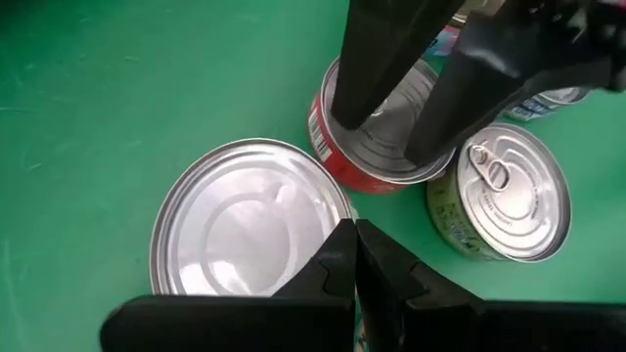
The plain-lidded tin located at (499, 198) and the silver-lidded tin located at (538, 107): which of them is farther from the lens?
The silver-lidded tin
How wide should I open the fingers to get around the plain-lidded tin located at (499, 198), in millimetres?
84 mm
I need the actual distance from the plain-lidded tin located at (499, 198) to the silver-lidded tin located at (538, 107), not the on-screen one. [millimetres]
94 mm
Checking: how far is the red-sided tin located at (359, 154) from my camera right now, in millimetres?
169 mm
